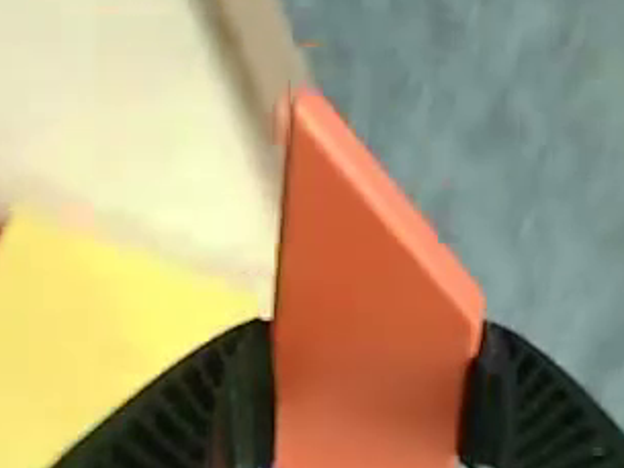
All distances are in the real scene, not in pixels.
Pixel (x=414, y=160) and pixel (x=93, y=244) are 69 millimeters apart.
From the camera's viewpoint, the farther of pixel (x=567, y=88) and pixel (x=93, y=244) is pixel (x=567, y=88).
Looking through the camera, pixel (x=150, y=454) is about 99 millimeters away.
The distance separating pixel (x=457, y=238) and pixel (x=506, y=242) is roughly 12 millimeters.
In camera coordinates, pixel (x=506, y=242) has a depth of 203 millimeters.
Pixel (x=197, y=27) is at a depth of 182 millimeters.
Along the camera's viewing axis, pixel (x=414, y=160) is 197 millimeters out.
